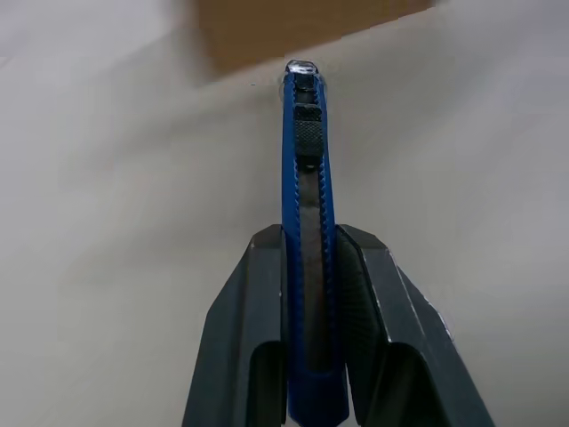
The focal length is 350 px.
Operator: Tell which is farther away: pixel (422, 325) or the cutter at pixel (306, 204).
Robot: cutter at pixel (306, 204)
Operator: Camera-to-pixel (288, 139) range in cm? Just the number.
Robot: 10.8
Operator: Can you tell me which is farther away, pixel (307, 113) or pixel (369, 388)?
Robot: pixel (307, 113)
Operator: Of the two, pixel (302, 135) and pixel (250, 252), which one is farther back?
Robot: pixel (302, 135)
Operator: Could you check if pixel (293, 163) is closer to the camera than 4 cm?
Robot: No.
Operator: How far is pixel (302, 135) away from the cutter at pixel (306, 204) in cm? Just the number.
Robot: 2.5
